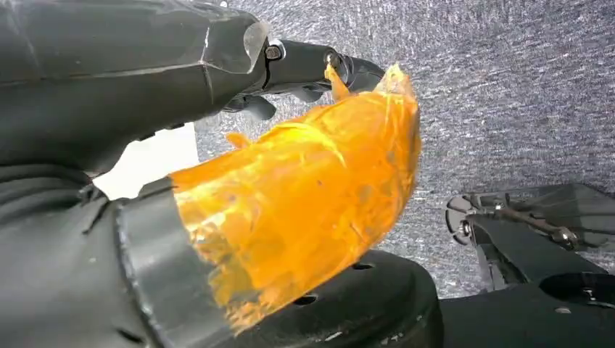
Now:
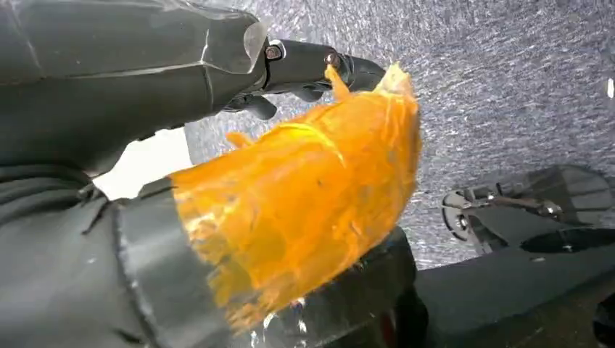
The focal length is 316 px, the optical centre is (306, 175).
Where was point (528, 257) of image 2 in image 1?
[551, 306]
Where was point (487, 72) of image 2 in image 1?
[513, 77]
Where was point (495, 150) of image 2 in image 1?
[509, 159]
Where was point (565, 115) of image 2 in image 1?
[589, 132]
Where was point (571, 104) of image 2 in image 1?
[597, 121]
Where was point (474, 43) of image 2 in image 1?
[504, 44]
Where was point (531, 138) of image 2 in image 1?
[548, 151]
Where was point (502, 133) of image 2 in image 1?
[519, 142]
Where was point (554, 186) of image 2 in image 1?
[565, 203]
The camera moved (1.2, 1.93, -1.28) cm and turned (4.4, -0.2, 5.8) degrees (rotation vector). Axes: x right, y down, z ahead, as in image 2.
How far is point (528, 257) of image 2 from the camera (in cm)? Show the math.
Same point in image 1: (551, 306)
Lens distortion: small
Without the rotation = (551, 306) rotated by (-4.4, 0.2, -5.8) degrees = (575, 309)
Shift in y = 309 − 257 = 52 px
Pixels from centre = 309 − 175 = 134 px
Depth = (focal length × move down − pixels from centre × move ahead) ÷ shift = (316 × 1.93 − 134 × (-1.28)) ÷ 52 = (609.88 − (-171.52)) ÷ 52 = 781.4 ÷ 52 = 15.0 cm
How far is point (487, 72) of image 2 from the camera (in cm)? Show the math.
Same point in image 1: (513, 77)
Lens distortion: small
Without the rotation = (513, 77) rotated by (-4.4, 0.2, -5.8) degrees = (500, 83)
Shift in x = 500 − 487 = 13 px
Pixels from centre = 500 − 306 = 194 px
Depth = (focal length × move right − pixels from centre × move ahead) ÷ shift = (316 × 1.2 − 194 × (-1.28)) ÷ 13 = (379.2 − (-248.32)) ÷ 13 = 627.52 ÷ 13 = 48.3 cm
